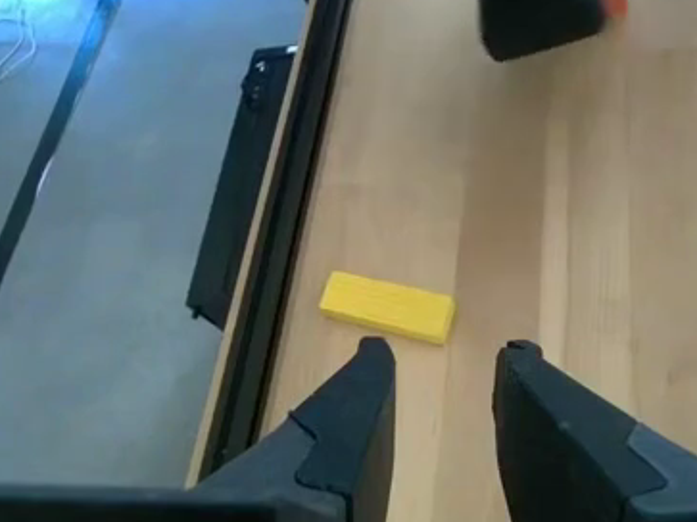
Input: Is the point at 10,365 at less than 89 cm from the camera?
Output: No.
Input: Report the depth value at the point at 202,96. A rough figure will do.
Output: 173 cm.
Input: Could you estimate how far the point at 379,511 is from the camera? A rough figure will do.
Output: 8 cm.
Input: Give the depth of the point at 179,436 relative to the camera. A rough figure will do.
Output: 126 cm.
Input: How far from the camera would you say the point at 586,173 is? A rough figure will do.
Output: 35 cm.
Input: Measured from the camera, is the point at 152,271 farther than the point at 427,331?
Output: Yes.
